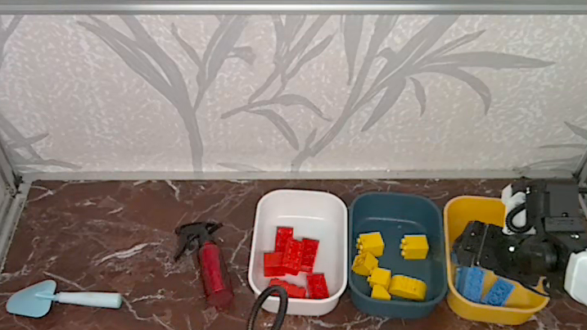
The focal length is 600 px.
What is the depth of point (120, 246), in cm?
112.3
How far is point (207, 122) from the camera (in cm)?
117.7
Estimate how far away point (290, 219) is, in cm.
113.8
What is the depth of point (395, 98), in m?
1.142
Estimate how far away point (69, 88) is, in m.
1.106
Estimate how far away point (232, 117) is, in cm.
116.7
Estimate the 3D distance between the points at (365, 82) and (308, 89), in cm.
10.7
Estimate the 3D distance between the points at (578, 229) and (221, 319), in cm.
56.1
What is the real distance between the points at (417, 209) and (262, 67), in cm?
37.9
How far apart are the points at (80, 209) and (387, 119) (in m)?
0.627
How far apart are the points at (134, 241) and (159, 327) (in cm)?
19.3
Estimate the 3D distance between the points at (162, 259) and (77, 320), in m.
0.181
